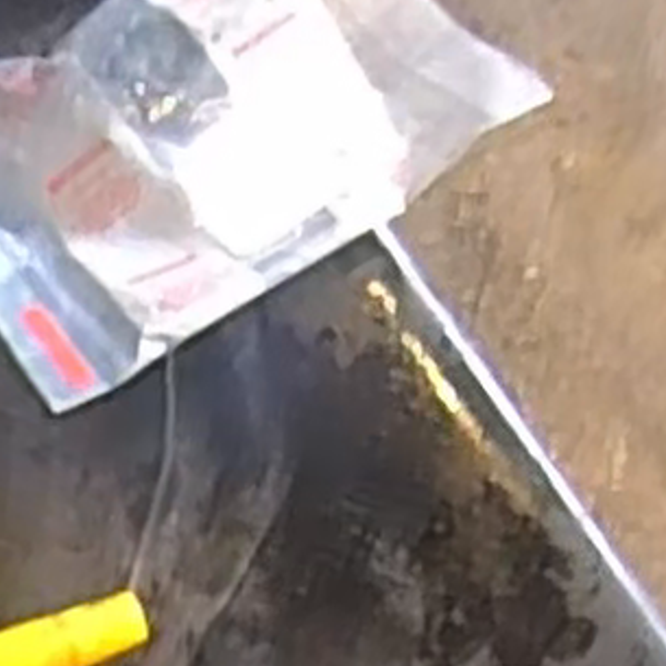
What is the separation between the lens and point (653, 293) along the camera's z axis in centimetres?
71.9

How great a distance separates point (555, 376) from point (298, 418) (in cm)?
30.2

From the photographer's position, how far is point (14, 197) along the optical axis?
1.341 feet

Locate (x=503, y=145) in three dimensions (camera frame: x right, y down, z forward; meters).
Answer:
(0.071, -0.078, 0.716)

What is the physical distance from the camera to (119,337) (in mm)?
390

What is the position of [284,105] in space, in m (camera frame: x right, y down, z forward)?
(-0.012, -0.056, 0.425)

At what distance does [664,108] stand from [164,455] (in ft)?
1.186

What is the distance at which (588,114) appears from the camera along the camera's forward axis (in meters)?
0.721

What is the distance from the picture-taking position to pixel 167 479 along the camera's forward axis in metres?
0.434

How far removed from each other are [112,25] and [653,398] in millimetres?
368

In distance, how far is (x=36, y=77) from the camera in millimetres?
410

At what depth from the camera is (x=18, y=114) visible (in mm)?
410

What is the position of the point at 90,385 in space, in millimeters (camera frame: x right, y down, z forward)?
(-54, 12, 381)

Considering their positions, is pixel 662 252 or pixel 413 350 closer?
pixel 413 350

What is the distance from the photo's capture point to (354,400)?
433 mm

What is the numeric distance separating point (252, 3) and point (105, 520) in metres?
0.134

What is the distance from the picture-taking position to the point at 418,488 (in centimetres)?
43.0

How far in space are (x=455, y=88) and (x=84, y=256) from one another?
102 millimetres

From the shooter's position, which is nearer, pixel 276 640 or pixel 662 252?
pixel 276 640
